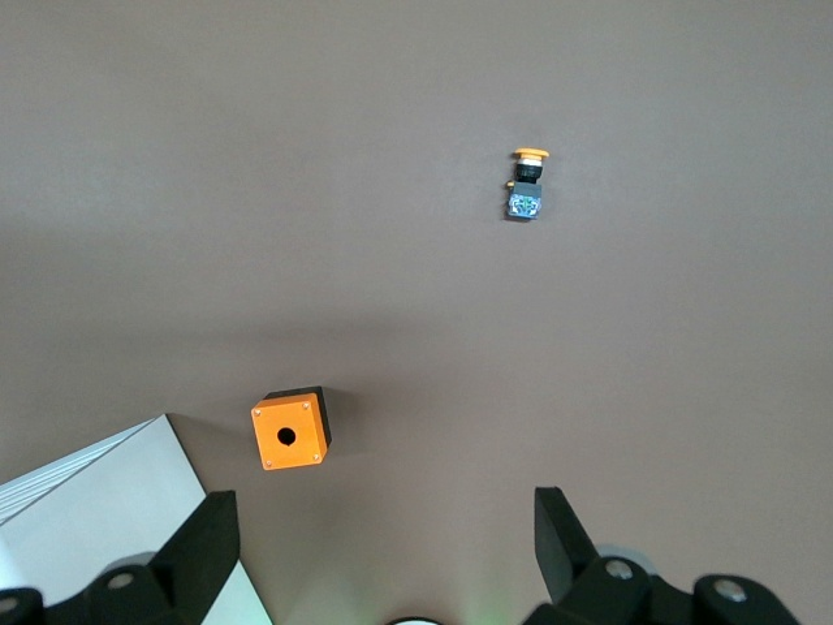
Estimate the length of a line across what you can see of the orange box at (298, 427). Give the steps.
Real span ≈ 8.4 cm
Endpoints: (257, 435), (327, 422)
Span in pixels = √((327 - 257)² + (435 - 422)²) = 71 px
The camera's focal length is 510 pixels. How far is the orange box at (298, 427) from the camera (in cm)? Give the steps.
Depth = focal length · real span / span in pixels = 510 · 8.4 / 71 = 60.3 cm
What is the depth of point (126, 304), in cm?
63.7
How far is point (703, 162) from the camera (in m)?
0.583
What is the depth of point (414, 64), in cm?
57.7
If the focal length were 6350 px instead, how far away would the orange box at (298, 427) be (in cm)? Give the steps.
Depth = focal length · real span / span in pixels = 6350 · 8.4 / 71 = 751.3 cm
